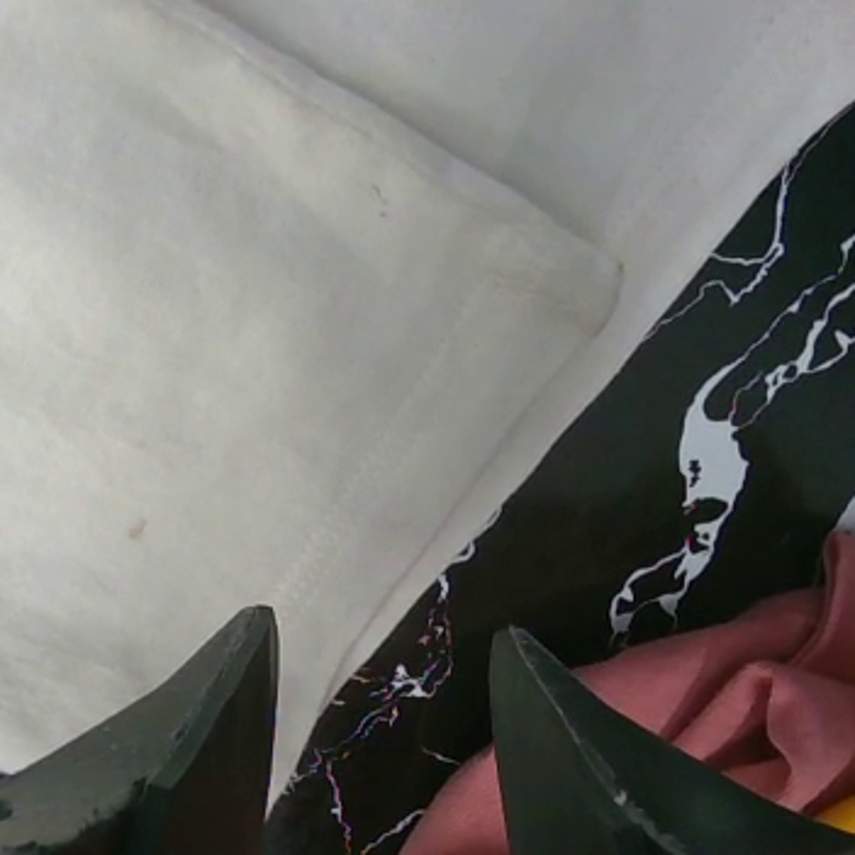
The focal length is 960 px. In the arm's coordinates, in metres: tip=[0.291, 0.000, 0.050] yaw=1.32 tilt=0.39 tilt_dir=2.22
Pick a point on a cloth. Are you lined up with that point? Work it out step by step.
Cloth: at (52, 334)
Spot straight below the gripper: (328, 513)
Gap right in the picture: about -0.043 m
Gap up in the picture: about 0.040 m
Picture right, in the arm's axes = (cos(yaw), sin(yaw)) = (cos(1.32), sin(1.32)) = (0.248, 0.969)
Picture up, in the arm's axes = (-sin(yaw), cos(yaw)) = (-0.969, 0.248)
Move = gap right * picture right + gap up * picture up = -0.043 * (0.248, 0.969) + 0.040 * (-0.969, 0.248) = (-0.049, -0.032) m
Goal = tip + move = (0.291, 0.000) + (-0.049, -0.032) = (0.242, -0.032) m
Distance to move = sqrt((-0.049)^2 + (-0.032)^2) = 0.059 m
Lined up (within 0.02 m)? 0.059 >= 0.02, so no
